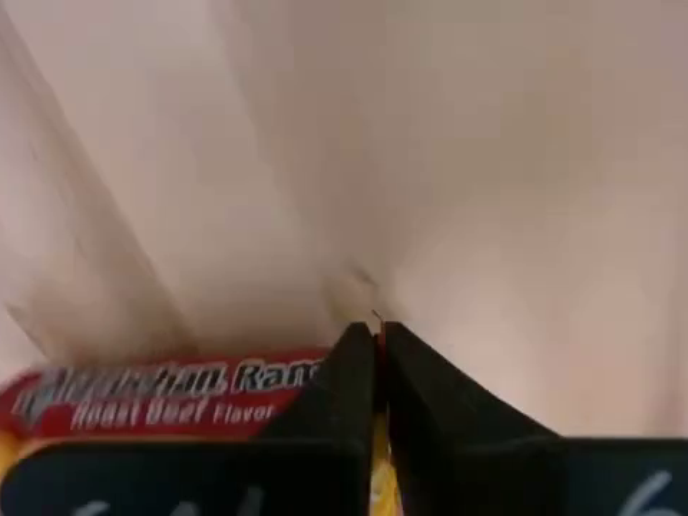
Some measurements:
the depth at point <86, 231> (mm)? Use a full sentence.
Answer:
Point <86, 231> is at a depth of 115 mm.
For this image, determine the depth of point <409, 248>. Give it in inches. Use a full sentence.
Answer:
The range from the camera to point <409, 248> is 4.4 in.
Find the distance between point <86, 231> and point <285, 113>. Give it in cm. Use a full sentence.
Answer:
A straight line from point <86, 231> to point <285, 113> would be 6.0 cm long.
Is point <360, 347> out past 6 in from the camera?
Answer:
Nope
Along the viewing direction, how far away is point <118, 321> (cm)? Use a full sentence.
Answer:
The distance between the lens and point <118, 321> is 13.0 cm.
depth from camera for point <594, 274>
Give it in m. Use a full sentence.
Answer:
Seen from the camera, point <594, 274> lies at a depth of 0.113 m.
